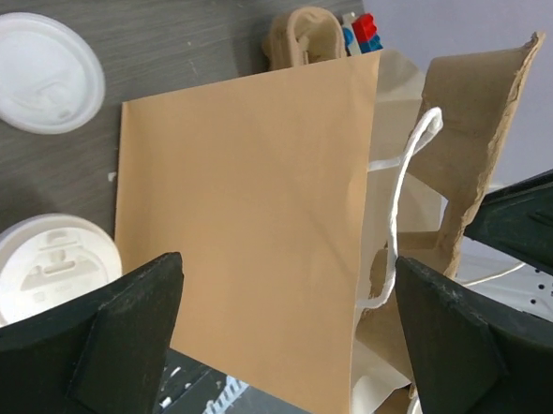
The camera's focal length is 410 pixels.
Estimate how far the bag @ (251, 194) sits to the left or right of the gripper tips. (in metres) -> The left/right gap between the gripper fingers and the bag @ (251, 194) measures 0.025 m left.
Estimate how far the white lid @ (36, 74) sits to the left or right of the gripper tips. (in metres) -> The left/right gap between the gripper fingers and the white lid @ (36, 74) measures 0.199 m left.
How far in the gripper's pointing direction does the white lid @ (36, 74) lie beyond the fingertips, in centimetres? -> Measured along the approach axis, the fingertips are short of the white lid @ (36, 74) by 20.1 cm.
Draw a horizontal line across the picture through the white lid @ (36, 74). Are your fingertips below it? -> Yes.
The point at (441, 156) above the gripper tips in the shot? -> Yes.
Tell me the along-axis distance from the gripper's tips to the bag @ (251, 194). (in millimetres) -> Along where the gripper points, the separation between its tips and the bag @ (251, 194) is 97 mm.
